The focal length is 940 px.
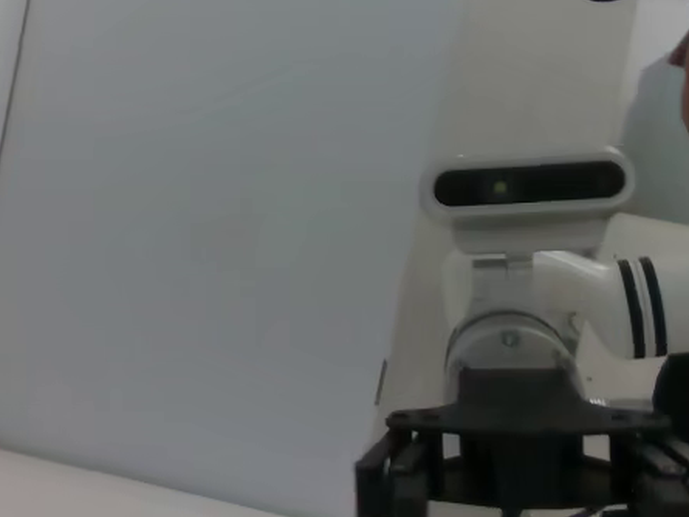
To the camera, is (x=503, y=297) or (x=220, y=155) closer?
(x=503, y=297)

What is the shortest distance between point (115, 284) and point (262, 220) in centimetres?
14.6

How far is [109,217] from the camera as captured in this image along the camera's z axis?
2.706 feet

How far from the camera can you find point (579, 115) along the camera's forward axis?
1.78m

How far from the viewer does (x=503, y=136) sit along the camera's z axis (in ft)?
5.86

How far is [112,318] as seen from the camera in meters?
0.84

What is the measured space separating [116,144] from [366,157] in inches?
8.59

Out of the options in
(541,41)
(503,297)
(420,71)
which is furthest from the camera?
(541,41)

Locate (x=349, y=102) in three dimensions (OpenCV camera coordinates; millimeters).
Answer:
(4, -133, 802)

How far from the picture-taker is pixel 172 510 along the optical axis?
0.82 m

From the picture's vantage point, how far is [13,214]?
32.60 inches

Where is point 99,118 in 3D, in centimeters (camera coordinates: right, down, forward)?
(-21.4, -12.3, 81.0)

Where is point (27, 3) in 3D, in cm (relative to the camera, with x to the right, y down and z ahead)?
(-27.5, -22.1, 79.9)

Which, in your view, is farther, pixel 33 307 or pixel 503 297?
pixel 33 307

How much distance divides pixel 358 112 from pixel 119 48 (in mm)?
215

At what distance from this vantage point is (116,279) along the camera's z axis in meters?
0.83

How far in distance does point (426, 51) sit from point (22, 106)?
353 mm

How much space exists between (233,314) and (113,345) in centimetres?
11.4

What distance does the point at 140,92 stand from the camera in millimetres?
807

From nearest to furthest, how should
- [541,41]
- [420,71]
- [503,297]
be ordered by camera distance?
1. [503,297]
2. [420,71]
3. [541,41]

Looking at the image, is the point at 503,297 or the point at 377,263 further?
the point at 377,263

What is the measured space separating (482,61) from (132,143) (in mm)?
1098

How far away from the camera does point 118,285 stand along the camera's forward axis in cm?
83.5
